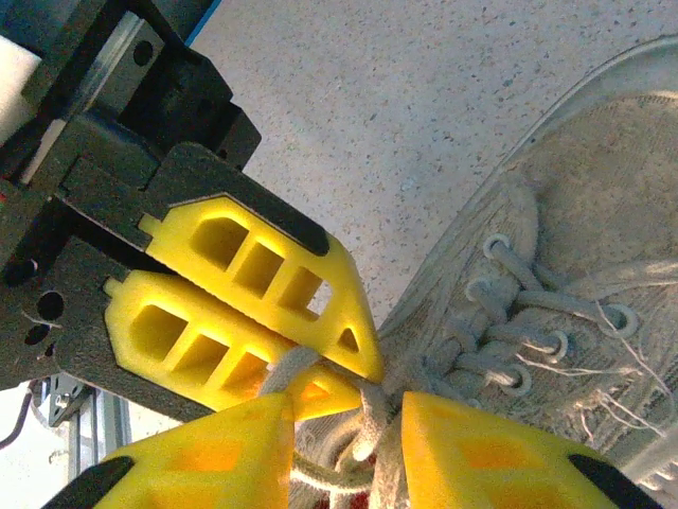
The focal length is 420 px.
<question>Which of the two, the spot at (426, 132) or the spot at (220, 293), is further from the camera?</question>
<answer>the spot at (426, 132)</answer>
<question>Give me the range from the camera to the spot at (197, 106). [cm]</question>
<answer>roughly 11.6 cm</answer>
<question>Depth estimate for the spot at (171, 282), please. [cm]</question>
<answer>roughly 9.2 cm</answer>
<question>The spot at (485, 141) or the spot at (68, 439), farther from camera?</question>
<answer>the spot at (68, 439)</answer>
<question>how about the spot at (87, 441), is it farther than 16 cm from the camera
(Y/N)</question>
<answer>Y</answer>
